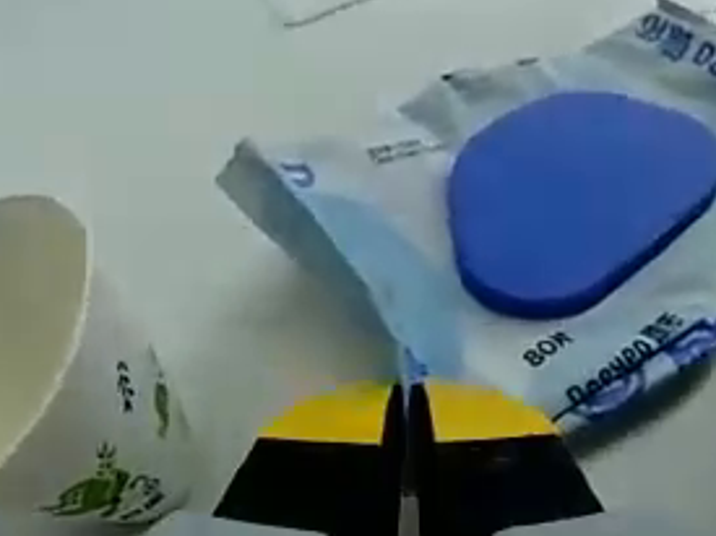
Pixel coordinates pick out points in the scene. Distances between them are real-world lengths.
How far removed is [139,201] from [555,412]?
0.174 meters

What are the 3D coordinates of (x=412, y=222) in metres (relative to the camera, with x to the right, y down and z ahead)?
(0.016, -0.013, 0.162)

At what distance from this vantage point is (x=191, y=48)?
0.883 feet

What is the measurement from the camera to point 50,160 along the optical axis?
23.7 cm

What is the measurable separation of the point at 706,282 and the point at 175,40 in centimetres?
27.9

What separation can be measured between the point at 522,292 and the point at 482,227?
0.075 ft

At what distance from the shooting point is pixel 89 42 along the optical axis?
289 mm

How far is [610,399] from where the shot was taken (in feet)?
0.437

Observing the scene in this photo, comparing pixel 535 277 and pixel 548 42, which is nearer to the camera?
pixel 535 277

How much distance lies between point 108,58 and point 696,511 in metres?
0.339

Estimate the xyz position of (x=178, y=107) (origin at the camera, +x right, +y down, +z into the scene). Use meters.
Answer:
(-0.086, -0.073, 0.244)

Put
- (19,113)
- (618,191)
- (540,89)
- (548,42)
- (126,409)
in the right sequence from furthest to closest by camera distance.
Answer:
(19,113), (548,42), (540,89), (618,191), (126,409)

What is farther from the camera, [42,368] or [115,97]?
[115,97]

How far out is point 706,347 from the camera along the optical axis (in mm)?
139

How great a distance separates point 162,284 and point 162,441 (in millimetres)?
77

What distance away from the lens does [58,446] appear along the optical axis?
0.091m

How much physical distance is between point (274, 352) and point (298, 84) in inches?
5.08

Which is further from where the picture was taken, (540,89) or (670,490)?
(540,89)

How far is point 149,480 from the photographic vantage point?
12.7 cm

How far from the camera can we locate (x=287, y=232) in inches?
5.83

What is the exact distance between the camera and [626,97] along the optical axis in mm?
179

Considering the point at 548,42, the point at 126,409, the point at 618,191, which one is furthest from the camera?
the point at 548,42

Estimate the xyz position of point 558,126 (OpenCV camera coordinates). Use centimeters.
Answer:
(6.8, -4.6, 17.4)
